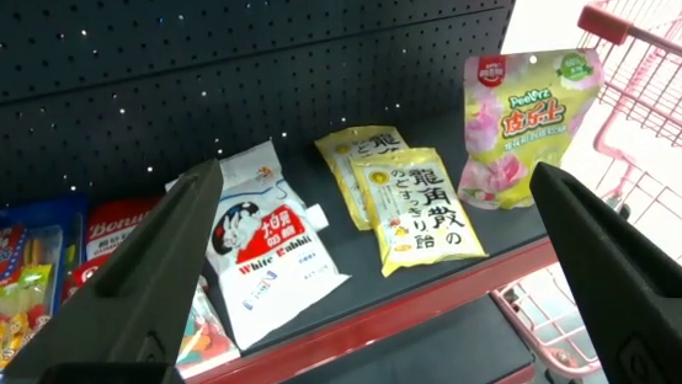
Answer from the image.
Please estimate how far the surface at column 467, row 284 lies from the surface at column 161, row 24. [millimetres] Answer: about 471 mm
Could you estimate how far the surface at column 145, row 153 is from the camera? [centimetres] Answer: about 53.9 cm
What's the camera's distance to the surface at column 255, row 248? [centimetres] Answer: about 45.6 cm
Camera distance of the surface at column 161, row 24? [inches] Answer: about 17.7 in
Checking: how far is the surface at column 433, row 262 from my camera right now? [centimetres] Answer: about 47.9 cm
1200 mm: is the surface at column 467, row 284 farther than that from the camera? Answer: nope
